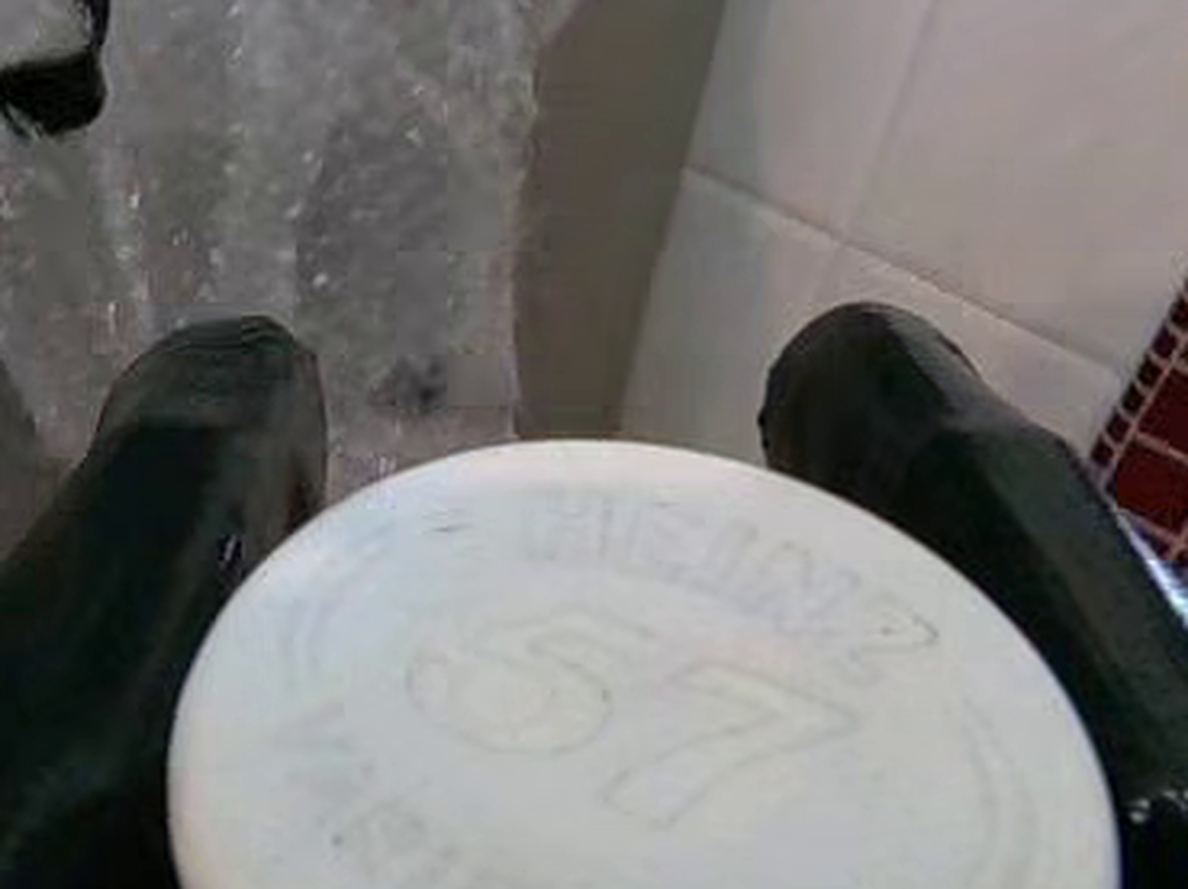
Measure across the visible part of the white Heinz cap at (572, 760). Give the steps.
Physical size ≈ 4.0 cm
Edge pixels: (172, 760), (1093, 760)
Size in pixels = 1093 - 172 = 921 px
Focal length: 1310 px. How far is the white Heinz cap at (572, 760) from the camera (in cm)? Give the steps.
Depth = focal length × physical size / size in pixels = 1310 × 4.0 / 921 = 5.7 cm
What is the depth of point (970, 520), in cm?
7.1
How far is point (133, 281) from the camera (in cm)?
29.0
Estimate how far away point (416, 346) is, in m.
0.375
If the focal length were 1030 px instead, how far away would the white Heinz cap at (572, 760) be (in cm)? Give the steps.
Depth = focal length × physical size / size in pixels = 1030 × 4.0 / 921 = 4.5 cm
